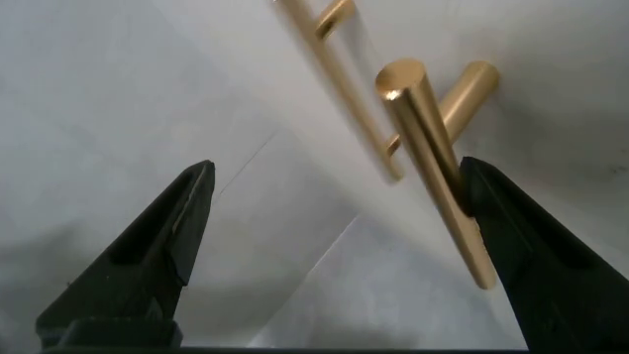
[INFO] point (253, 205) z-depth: 0.668 metres.
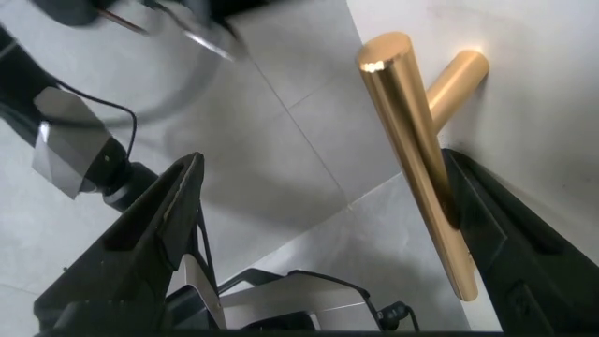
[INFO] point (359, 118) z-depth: 0.713 metres.
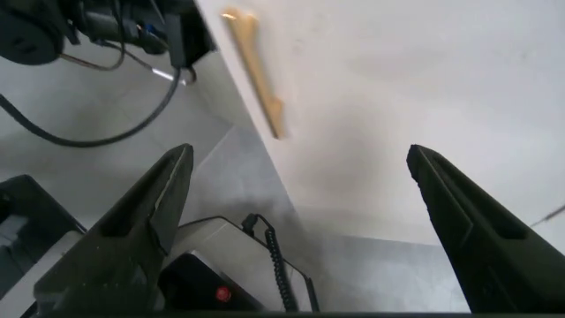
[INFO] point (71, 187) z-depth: 0.718 metres.
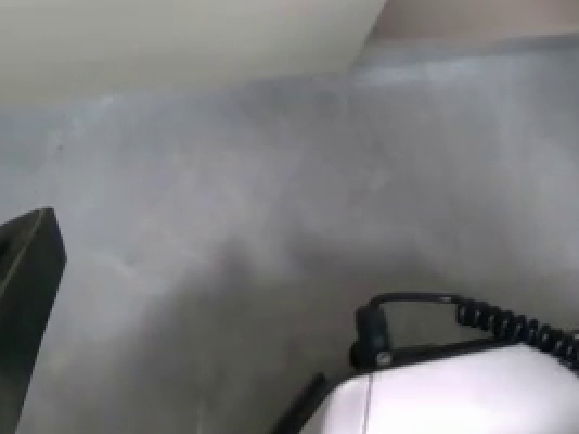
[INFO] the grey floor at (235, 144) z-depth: 0.758 metres.
